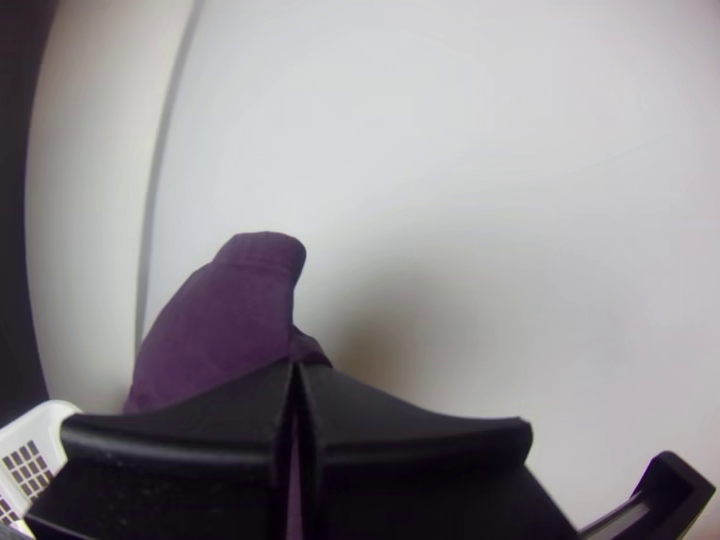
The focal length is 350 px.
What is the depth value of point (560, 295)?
It's 388 millimeters away.

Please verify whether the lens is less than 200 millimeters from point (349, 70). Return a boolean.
false

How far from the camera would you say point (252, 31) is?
It's about 393 millimeters away.

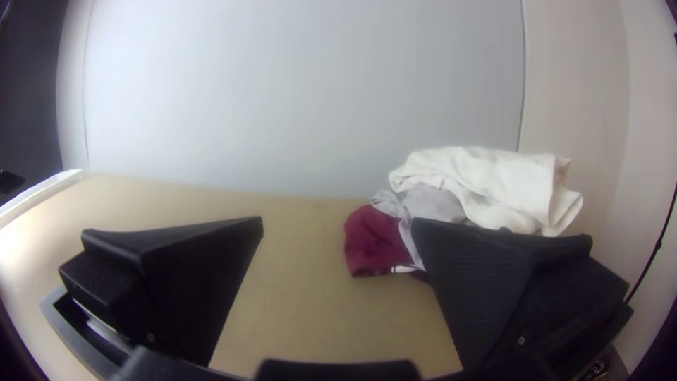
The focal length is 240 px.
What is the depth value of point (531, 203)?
It's 173 millimeters away.

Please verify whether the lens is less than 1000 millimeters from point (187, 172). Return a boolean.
true

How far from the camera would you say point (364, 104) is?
It's about 625 millimeters away.

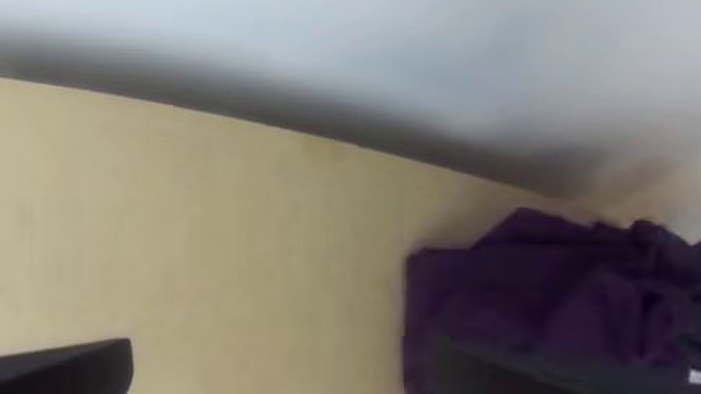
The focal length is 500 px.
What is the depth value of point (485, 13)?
It's 486 millimeters away.

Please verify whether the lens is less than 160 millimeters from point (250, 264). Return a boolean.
false

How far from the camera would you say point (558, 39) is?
It's about 535 millimeters away.

